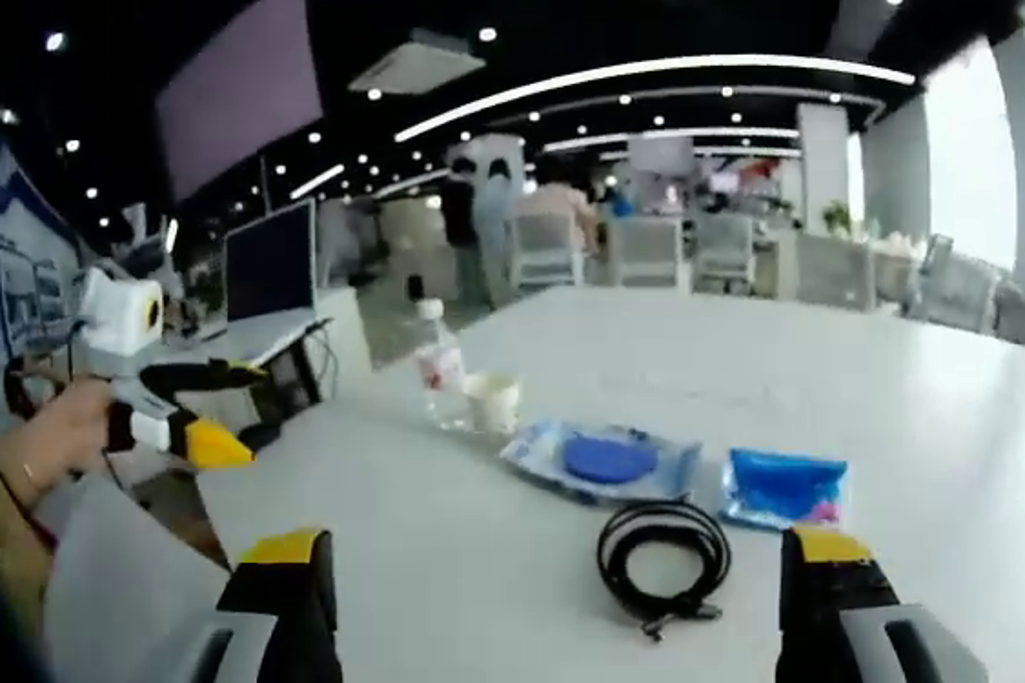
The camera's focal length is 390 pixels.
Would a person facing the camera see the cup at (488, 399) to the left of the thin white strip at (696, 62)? no
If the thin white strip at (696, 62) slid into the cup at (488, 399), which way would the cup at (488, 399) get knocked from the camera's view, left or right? left
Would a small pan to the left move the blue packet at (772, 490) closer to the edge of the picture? yes
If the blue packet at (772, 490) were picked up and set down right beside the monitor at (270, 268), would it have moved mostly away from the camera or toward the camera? away from the camera
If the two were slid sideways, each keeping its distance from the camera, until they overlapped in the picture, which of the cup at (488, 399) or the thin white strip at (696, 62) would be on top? the cup
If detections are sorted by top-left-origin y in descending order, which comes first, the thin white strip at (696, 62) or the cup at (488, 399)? the cup
